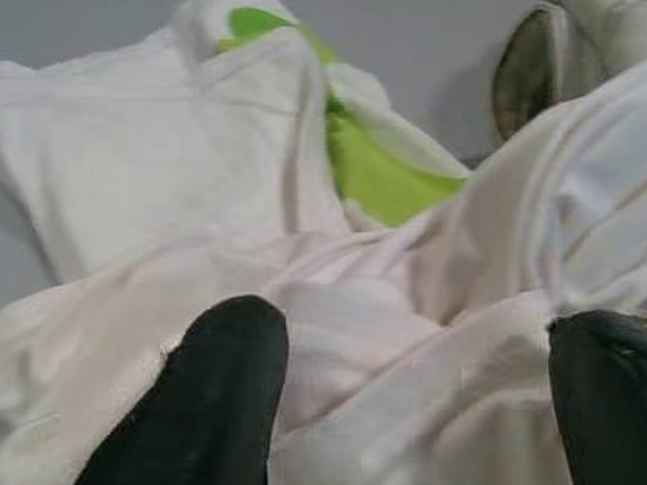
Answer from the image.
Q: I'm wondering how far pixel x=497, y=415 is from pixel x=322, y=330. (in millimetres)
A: ~41mm
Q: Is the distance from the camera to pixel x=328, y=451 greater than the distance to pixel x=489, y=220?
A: No.
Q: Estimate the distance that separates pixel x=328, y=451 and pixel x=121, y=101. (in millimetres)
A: Looks like 277mm.
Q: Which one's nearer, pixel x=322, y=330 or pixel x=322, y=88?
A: Pixel x=322, y=330, I think.
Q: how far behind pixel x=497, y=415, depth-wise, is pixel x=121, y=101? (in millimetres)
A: Around 235mm, I think.
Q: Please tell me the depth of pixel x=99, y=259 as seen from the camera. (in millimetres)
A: Around 247mm.
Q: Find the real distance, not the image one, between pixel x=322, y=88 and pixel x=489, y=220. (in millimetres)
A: They're about 204mm apart.
